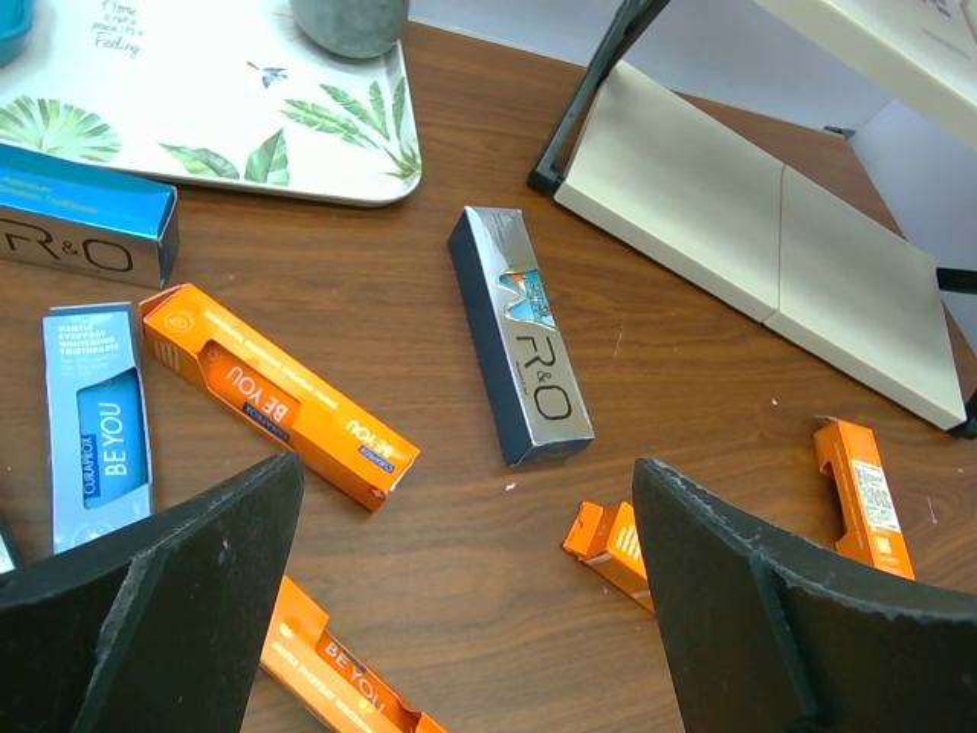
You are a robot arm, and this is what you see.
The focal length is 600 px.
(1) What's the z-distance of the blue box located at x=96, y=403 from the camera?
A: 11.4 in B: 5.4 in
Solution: A: 11.4 in
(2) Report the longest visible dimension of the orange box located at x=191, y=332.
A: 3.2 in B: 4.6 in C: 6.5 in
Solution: C: 6.5 in
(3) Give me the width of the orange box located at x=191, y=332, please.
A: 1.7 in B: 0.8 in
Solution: A: 1.7 in
